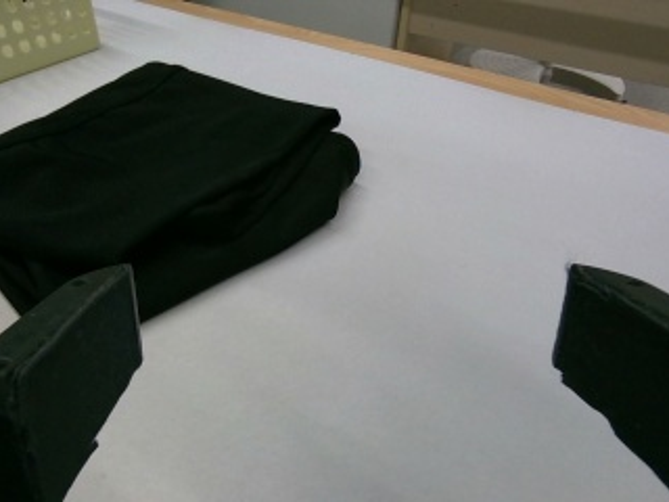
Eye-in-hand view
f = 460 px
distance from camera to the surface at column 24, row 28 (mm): 352
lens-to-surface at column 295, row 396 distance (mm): 170
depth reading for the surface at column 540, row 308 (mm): 210
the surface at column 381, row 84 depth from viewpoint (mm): 387
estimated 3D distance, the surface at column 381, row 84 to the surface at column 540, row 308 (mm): 249
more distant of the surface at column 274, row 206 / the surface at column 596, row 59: surface at column 596, row 59
